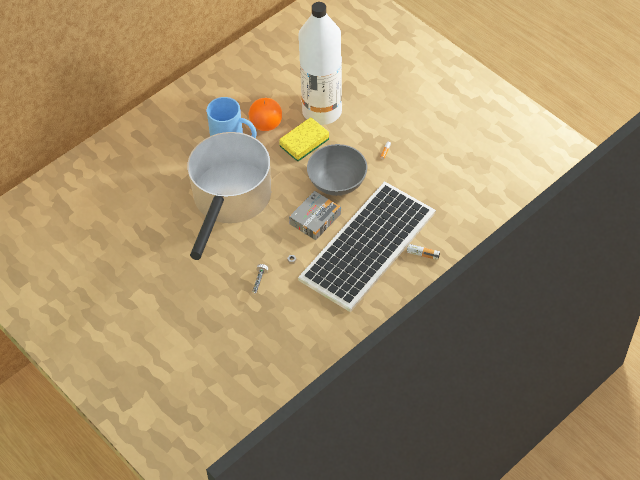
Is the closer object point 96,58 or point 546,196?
point 546,196

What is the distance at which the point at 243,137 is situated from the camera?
265.2cm

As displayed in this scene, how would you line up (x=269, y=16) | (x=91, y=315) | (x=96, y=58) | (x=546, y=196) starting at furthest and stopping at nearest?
(x=269, y=16) → (x=96, y=58) → (x=91, y=315) → (x=546, y=196)

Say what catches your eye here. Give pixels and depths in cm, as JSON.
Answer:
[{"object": "keyboard", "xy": [366, 246], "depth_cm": 256.7}, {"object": "box", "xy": [315, 215], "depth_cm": 260.2}]

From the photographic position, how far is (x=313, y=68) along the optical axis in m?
2.639

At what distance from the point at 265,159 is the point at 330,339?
0.427 metres

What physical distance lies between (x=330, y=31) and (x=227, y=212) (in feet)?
1.394

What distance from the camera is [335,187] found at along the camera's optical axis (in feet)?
8.771

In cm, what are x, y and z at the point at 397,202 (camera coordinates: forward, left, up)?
(263.0, -16.1, 7.8)

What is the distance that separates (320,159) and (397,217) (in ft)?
0.709

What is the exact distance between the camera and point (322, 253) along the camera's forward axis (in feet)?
8.408

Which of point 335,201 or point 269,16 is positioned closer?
point 335,201

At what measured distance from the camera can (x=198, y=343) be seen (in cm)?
246.2

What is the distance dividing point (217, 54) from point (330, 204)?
52.6 centimetres

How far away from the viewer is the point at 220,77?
286.9 cm

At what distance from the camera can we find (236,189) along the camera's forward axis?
2.676m

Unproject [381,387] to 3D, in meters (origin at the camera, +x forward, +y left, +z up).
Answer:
(2.066, -0.100, -0.240)

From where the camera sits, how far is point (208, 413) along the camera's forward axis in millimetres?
2372
